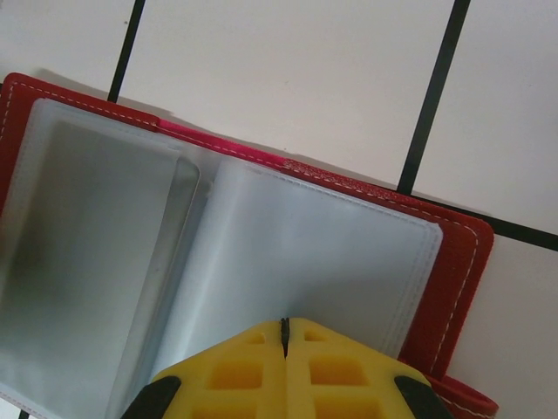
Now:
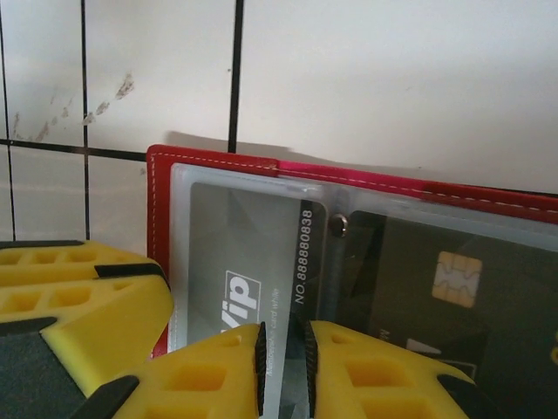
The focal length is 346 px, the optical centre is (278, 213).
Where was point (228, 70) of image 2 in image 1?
[125, 22]
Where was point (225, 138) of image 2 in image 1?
[107, 89]
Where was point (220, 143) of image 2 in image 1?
[100, 93]
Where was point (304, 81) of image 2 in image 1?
[199, 54]
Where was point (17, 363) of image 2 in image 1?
out of view
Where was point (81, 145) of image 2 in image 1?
out of view
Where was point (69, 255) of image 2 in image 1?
out of view
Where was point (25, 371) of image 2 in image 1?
out of view
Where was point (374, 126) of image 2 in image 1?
[253, 107]
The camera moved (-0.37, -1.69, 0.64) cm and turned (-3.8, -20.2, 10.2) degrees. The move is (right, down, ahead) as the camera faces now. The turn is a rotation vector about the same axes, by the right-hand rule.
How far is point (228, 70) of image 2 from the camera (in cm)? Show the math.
Same point in image 1: (125, 22)
Lens distortion: small
With the camera's turn undone = (125, 22) rotated by (3.8, 20.2, -10.2) degrees = (222, 30)
Parallax in y = 30 - 70 = -40 px
Pixels from centre = 30 - 213 = -183 px
Depth = (focal length * move down - pixels from centre * move ahead) / parallax = (346 * (-1.69) - (-183) * 0.64) / (-40) = (-584.74 - (-117.12)) / (-40) = -467.62 / (-40) = 11.7 cm
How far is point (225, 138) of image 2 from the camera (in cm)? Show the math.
Same point in image 1: (107, 89)
Lens distortion: small
With the camera's turn undone = (107, 89) rotated by (3.8, 20.2, -10.2) degrees = (220, 97)
Parallax in y = 97 - 138 = -41 px
Pixels from centre = 97 - 213 = -116 px
Depth = (focal length * move down - pixels from centre * move ahead) / parallax = (346 * (-1.69) - (-116) * 0.64) / (-41) = (-584.74 - (-74.24)) / (-41) = -510.5 / (-41) = 12.5 cm
